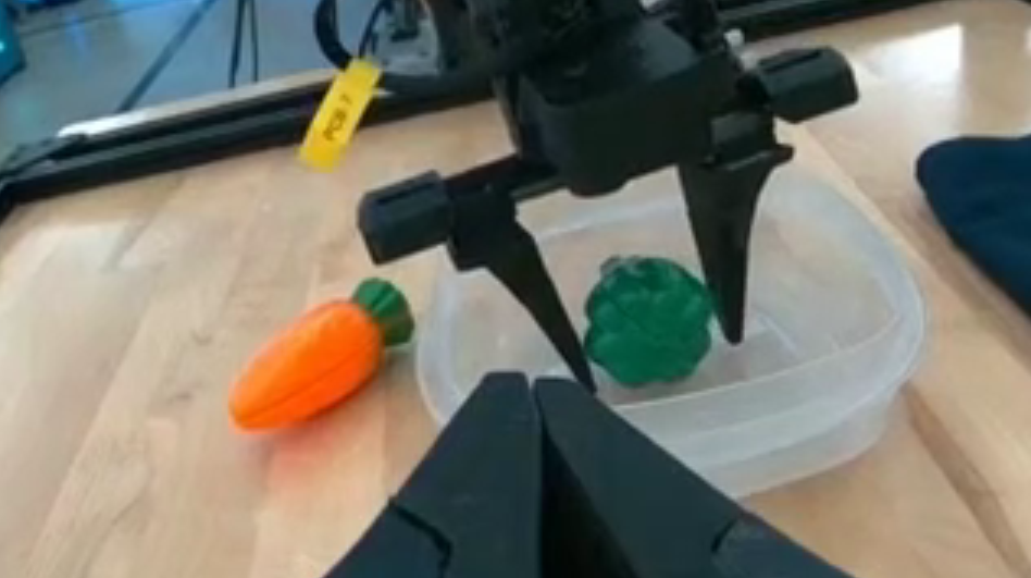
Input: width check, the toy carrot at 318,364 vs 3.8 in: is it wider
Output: nope
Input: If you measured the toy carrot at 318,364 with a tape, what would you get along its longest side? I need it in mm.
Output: 88
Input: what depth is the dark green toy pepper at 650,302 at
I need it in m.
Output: 0.396
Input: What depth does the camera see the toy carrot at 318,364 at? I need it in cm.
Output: 44.3
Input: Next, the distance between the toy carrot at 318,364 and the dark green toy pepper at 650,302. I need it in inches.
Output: 5.6
